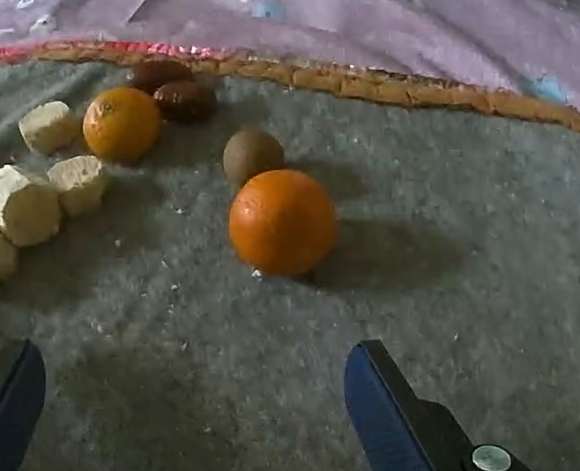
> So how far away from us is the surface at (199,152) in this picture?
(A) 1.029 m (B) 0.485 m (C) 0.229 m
C
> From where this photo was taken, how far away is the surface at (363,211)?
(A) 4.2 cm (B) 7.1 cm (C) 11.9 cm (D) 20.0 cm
D
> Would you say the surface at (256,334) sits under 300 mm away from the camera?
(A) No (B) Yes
B
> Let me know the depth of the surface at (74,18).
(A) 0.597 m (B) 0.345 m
B
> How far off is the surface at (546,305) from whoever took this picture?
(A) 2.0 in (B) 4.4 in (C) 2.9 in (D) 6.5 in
D
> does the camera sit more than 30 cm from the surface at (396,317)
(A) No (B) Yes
A
